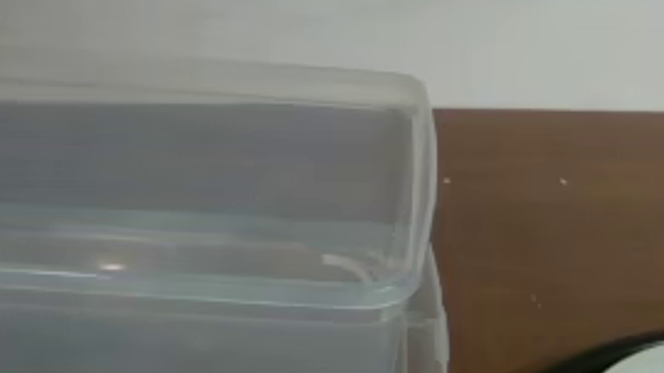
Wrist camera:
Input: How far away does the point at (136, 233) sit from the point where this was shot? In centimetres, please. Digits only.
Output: 45.9
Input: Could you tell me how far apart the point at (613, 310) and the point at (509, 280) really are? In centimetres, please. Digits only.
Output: 5.7
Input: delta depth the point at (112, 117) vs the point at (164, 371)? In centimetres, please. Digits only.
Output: 16.8
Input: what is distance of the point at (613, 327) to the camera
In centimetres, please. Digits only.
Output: 39.1
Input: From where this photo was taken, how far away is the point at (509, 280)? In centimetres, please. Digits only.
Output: 42.8
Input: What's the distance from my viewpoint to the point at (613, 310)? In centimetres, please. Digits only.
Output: 40.4
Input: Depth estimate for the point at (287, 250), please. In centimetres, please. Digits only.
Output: 44.1
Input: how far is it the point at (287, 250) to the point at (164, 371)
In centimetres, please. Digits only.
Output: 17.8
